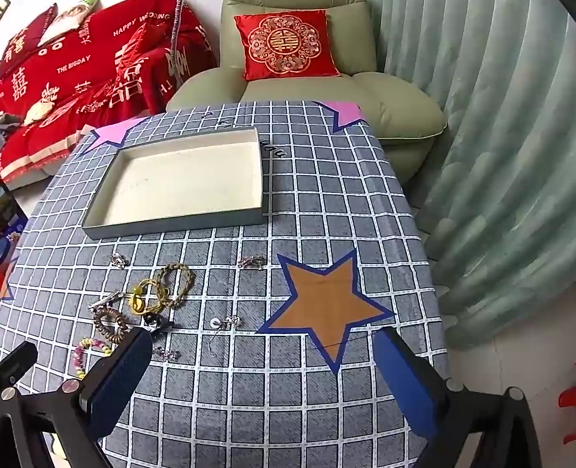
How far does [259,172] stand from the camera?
1.387 feet

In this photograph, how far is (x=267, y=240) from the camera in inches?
13.75

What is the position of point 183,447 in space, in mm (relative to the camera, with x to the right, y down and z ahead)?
(-105, 225, 191)

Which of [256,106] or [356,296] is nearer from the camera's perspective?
[356,296]

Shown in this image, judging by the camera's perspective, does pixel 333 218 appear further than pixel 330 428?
Yes

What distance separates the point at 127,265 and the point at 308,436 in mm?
322

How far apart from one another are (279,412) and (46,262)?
451 millimetres

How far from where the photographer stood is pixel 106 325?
0.265m

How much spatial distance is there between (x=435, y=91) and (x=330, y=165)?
807 mm

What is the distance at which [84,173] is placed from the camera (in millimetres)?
449

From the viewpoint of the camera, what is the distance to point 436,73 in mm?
774

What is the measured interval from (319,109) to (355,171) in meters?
0.236

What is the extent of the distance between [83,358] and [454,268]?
3.426 ft

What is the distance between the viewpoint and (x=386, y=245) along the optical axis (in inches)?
13.92

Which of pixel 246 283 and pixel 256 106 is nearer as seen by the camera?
pixel 246 283

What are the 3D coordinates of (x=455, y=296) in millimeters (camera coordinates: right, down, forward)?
(615, 210, 788)

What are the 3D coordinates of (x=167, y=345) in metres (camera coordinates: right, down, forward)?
(-0.138, 0.128, 0.259)

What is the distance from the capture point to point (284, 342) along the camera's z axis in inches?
10.68

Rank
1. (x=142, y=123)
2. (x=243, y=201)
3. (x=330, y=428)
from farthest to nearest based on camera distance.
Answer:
(x=142, y=123) > (x=243, y=201) > (x=330, y=428)

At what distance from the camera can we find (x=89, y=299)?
28.3 centimetres

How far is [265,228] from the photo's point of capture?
1.185 ft

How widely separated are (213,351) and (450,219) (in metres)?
0.890

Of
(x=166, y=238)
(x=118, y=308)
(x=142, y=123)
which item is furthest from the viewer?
(x=142, y=123)
